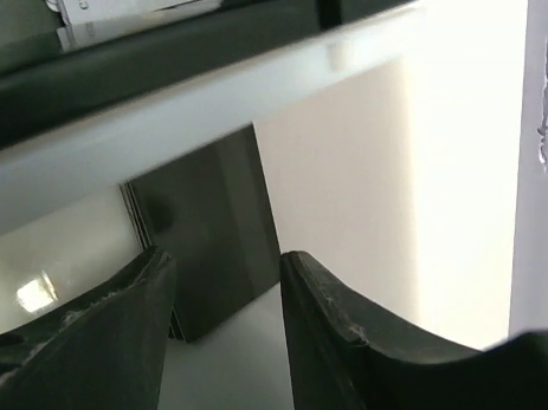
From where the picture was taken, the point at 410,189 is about 28 centimeters away.
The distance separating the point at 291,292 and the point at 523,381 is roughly 9 centimeters.
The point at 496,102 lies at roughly 33 centimeters from the camera.
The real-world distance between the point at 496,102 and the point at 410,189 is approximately 11 centimeters.
